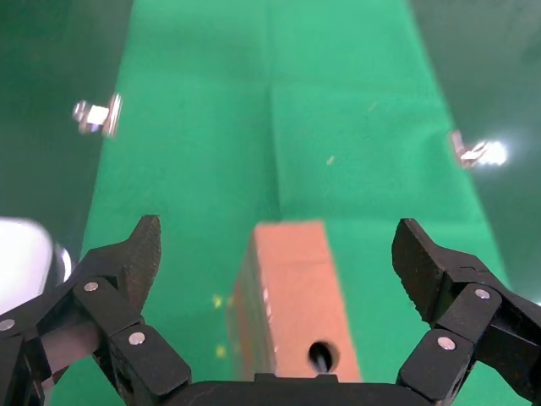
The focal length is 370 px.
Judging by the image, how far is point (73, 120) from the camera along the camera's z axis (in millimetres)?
604

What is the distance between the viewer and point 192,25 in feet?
2.413

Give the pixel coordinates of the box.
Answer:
(292, 288)

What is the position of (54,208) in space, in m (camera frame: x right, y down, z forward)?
(-0.317, 0.008, 0.525)

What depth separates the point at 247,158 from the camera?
0.592 meters

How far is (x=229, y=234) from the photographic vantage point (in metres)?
0.525

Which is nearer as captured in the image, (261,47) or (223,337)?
(223,337)

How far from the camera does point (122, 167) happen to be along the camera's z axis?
56.7cm

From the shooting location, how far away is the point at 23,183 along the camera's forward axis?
0.541m

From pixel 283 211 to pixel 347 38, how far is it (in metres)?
0.427

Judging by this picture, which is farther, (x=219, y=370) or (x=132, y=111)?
(x=132, y=111)

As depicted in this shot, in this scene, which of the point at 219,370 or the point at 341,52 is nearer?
the point at 219,370

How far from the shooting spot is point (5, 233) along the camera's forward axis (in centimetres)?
48.7

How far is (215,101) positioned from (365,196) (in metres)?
0.304

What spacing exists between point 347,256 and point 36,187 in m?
0.473

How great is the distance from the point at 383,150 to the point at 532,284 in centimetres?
28.9

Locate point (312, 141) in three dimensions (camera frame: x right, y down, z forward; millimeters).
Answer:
(69, -102, 621)

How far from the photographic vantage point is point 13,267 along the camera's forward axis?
1.521 ft
